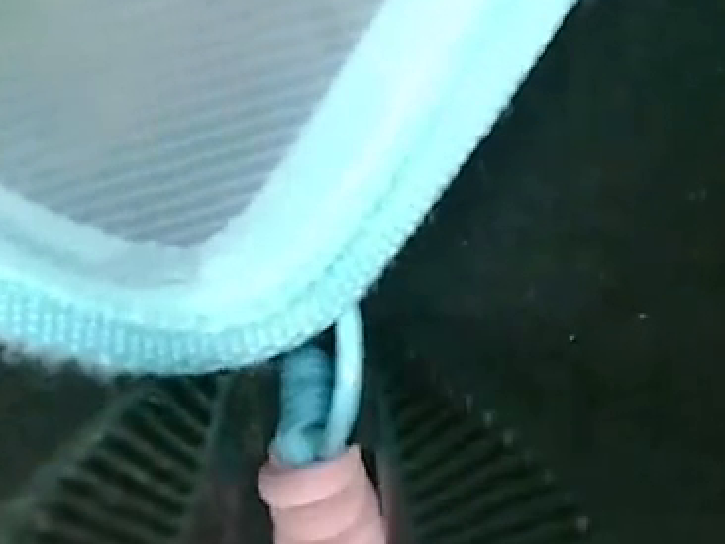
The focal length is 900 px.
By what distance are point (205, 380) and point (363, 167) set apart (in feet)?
0.113

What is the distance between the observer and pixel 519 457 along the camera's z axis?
0.331 ft

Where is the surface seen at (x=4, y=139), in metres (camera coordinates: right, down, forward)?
(-0.046, -0.017, 0.115)

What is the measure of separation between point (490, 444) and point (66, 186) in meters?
0.063

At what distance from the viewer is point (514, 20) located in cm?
9.8

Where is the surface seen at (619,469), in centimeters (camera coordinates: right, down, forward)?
(3.9, 3.0, 14.1)

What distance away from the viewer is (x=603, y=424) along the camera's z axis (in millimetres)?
137

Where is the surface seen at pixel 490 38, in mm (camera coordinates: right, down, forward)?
(14, -26, 99)

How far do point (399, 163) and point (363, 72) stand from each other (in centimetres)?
1.3

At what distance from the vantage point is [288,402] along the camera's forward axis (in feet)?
0.412

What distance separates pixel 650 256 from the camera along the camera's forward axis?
0.125 meters

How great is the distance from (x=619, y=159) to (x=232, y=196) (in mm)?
52

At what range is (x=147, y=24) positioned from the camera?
4.30 inches

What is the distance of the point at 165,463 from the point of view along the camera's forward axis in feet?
0.335

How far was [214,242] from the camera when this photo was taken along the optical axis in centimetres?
11.9

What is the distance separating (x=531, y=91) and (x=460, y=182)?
15mm

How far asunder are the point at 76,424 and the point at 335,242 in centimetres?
5.3

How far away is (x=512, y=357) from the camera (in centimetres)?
13.2
